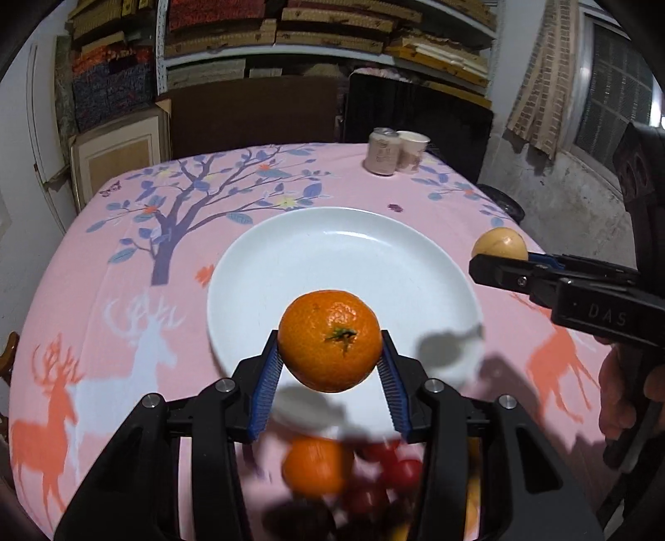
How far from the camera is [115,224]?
30.1 cm

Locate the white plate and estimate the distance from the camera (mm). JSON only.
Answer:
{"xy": [333, 254], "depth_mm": 295}

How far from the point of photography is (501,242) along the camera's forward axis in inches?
5.16

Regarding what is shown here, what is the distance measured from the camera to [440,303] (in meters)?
0.257

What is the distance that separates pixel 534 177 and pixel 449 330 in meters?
1.554

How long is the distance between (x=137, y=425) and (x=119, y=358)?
19.5 cm

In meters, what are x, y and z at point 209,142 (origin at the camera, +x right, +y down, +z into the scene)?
(-0.578, -0.642, 1.027)

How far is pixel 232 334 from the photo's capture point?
0.193 m

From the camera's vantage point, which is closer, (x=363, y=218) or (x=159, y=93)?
(x=363, y=218)

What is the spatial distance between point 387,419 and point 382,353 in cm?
9.3

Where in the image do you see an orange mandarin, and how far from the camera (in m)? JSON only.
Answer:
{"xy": [329, 340], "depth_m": 0.092}

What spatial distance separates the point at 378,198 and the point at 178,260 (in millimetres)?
325

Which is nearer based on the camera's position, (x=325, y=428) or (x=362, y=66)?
(x=325, y=428)

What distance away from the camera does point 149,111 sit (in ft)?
2.613

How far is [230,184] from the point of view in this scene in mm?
409

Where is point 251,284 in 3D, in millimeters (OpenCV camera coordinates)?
(-76, 10, 244)

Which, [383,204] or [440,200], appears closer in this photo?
[383,204]

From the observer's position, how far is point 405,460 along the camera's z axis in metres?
0.137

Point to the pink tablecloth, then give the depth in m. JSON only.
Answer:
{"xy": [125, 266], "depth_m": 0.248}

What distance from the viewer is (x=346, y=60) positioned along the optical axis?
988 mm
